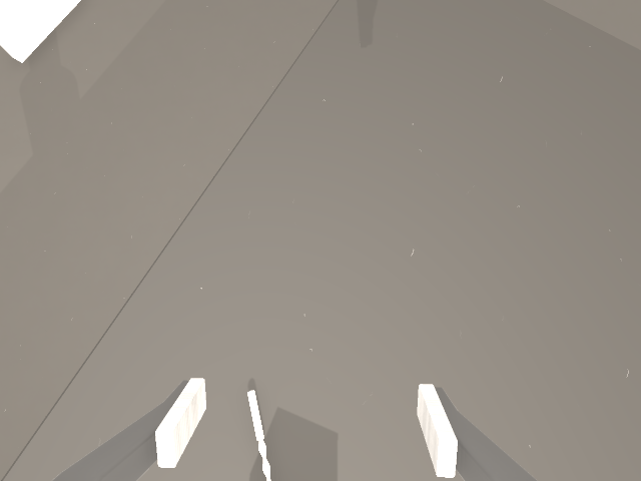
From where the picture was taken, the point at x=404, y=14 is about 41.0 centimeters away.
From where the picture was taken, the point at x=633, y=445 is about 32.2 centimeters away.
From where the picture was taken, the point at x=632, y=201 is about 37.7 centimeters away.
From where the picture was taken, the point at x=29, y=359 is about 105.6 centimeters away.
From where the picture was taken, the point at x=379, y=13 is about 40.8 centimeters away.
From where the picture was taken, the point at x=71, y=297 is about 110.3 centimeters away.
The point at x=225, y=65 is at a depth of 132.0 centimeters.
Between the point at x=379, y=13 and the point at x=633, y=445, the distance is 45.4 centimeters.
